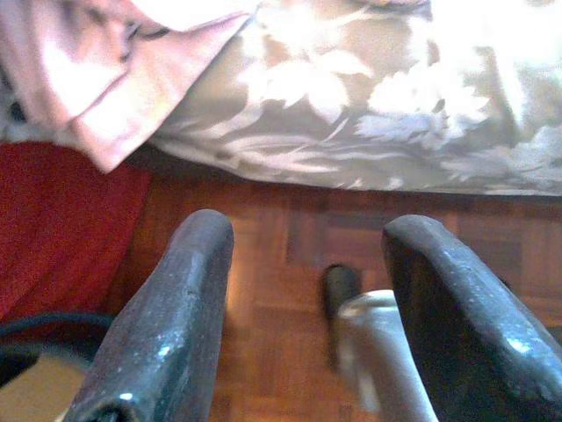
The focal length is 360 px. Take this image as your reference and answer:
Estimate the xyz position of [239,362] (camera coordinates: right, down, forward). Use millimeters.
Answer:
(-80, 291, 678)

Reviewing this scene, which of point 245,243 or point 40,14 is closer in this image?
point 40,14

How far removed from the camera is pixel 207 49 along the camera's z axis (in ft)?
0.866

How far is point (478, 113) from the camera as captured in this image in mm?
299

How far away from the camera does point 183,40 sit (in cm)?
26.0

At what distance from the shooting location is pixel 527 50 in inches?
10.78

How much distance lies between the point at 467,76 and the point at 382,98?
68 mm

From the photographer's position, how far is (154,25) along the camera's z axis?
0.250 meters

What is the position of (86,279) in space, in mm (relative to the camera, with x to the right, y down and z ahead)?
(-293, 104, 535)

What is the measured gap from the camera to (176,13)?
0.244 m

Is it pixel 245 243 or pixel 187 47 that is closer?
pixel 187 47

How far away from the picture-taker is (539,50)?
27.3cm

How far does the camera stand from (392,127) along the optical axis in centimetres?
32.6

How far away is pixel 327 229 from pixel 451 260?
62.2 cm

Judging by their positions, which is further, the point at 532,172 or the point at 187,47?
the point at 532,172

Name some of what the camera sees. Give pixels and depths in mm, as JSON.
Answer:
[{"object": "wooden floor", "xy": [290, 255], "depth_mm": 689}]

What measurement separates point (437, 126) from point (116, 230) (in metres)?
0.503

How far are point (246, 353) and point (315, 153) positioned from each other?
1.494ft
